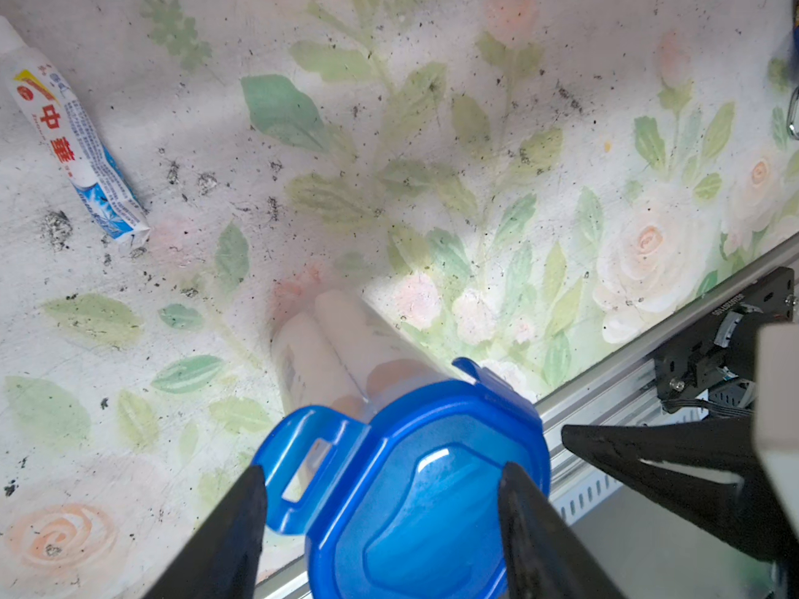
In which direction and by how much should the end effector translate sideways to align with the lid seen at <394, 512>? Use mm. Format: JSON Positive means right.
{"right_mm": 2}
how much further does the gripper need to advance to be level with the lid seen at <394, 512>
Use mm. Format: JSON
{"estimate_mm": 18}
In the wrist cam, what up/down offset separates the end effector's pointing axis from the lid seen at <394, 512>? Use mm. Format: JSON Positive means up.
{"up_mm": -35}
